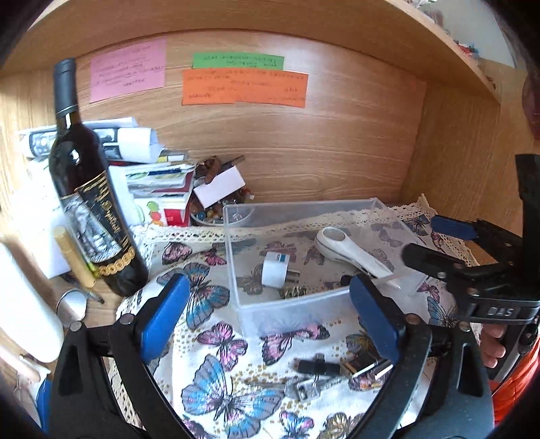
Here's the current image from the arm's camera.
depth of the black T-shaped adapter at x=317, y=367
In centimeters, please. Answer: 16.6 cm
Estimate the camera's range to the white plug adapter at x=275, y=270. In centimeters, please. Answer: 23.7 cm
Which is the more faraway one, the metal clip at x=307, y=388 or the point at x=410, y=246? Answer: the metal clip at x=307, y=388
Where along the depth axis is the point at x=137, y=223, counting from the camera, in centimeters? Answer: 23.5 cm
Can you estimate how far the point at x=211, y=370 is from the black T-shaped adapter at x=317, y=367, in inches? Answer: 4.2 in
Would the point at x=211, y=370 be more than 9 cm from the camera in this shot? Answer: yes
